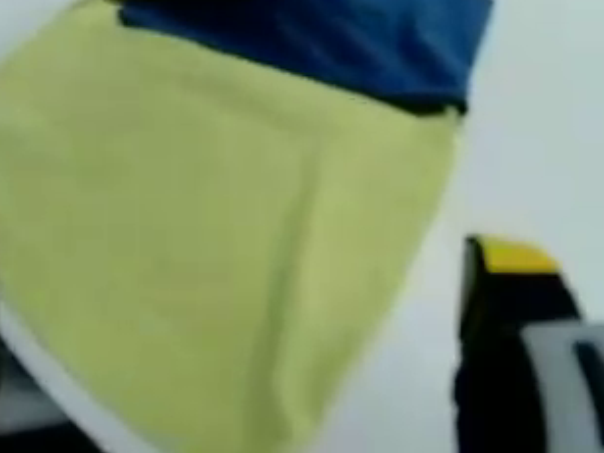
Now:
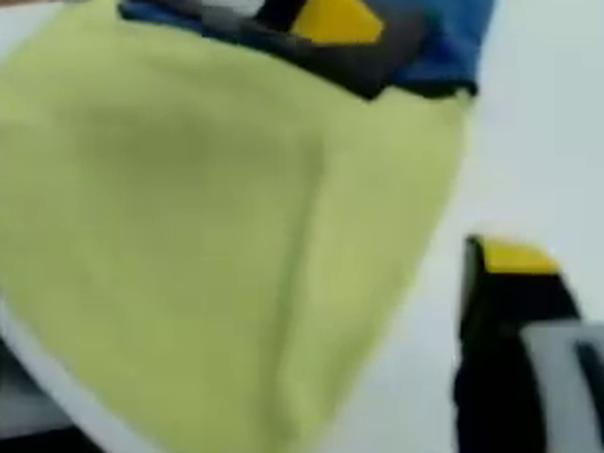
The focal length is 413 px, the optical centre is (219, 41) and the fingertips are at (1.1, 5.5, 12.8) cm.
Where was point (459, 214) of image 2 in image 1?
[447, 226]
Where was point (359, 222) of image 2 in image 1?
[350, 230]
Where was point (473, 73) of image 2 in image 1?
[464, 91]
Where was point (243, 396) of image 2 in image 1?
[237, 395]
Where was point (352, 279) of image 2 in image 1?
[343, 284]
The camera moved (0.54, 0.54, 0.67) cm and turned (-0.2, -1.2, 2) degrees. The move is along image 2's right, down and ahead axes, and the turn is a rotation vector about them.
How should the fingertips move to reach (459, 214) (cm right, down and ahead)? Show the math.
In image 1: (447, 226)
Lens distortion: too large to triangulate
Depth by eye ~ 17.0 cm
Right of the camera ~ 12.2 cm
Down from the camera ~ 8.8 cm
From the fingertips = (right, down, depth) - fingertips = (12.2, 8.8, 17.0) - (1.1, 5.5, 12.8) = (11.1, 3.3, 4.2) cm
Between the fingers? no
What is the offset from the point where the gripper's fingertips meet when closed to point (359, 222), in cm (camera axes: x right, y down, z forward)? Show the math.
In image 1: (350, 230)
Lens distortion: too large to triangulate
Depth by eye ~ 18.2 cm
Right of the camera ~ 7.0 cm
Down from the camera ~ 9.0 cm
From the fingertips = (right, down, depth) - fingertips = (7.0, 9.0, 18.2) - (1.1, 5.5, 12.8) = (5.9, 3.5, 5.4) cm
Between the fingers? no
